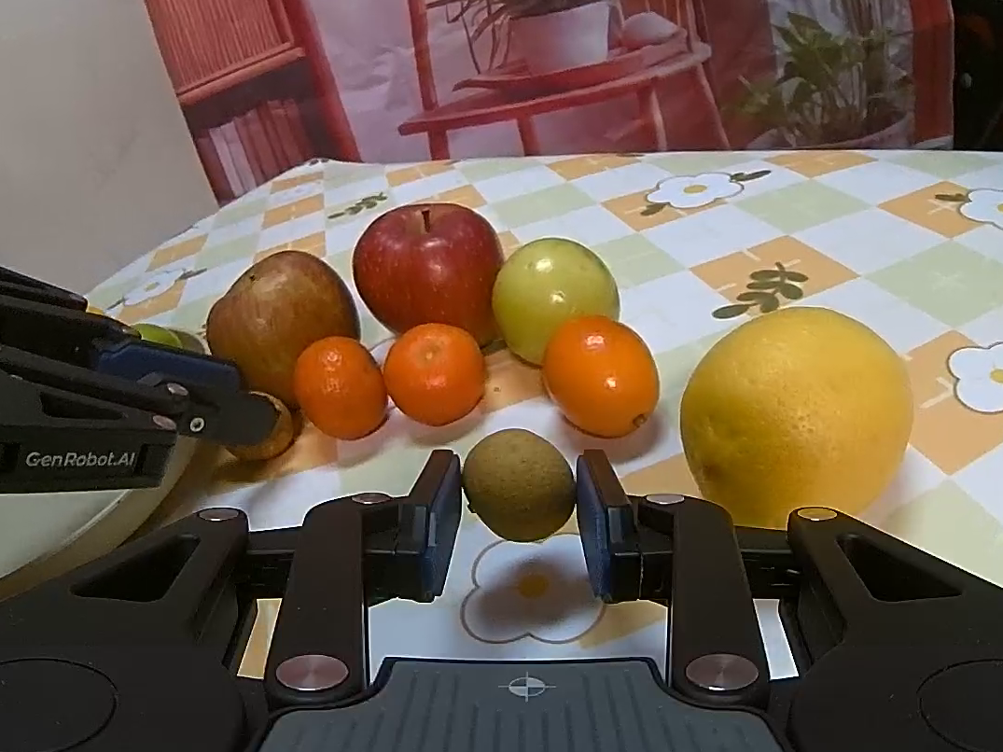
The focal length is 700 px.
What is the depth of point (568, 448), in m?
0.24
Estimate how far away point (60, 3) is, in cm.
101.9
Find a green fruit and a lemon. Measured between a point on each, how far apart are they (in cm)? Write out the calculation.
Green fruit: pixel (516, 476), depth ≈ 14.6 cm
Lemon: pixel (796, 412), depth ≈ 14.9 cm
Gap across the image ≈ 6.5 cm
Depth gap = 14.9 - 14.6 = 0.3 cm
Straight-line distance = √(gap across the image² + depth gap²) = √(6.5² + 0.3²) = 6.5 cm
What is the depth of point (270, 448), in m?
0.26
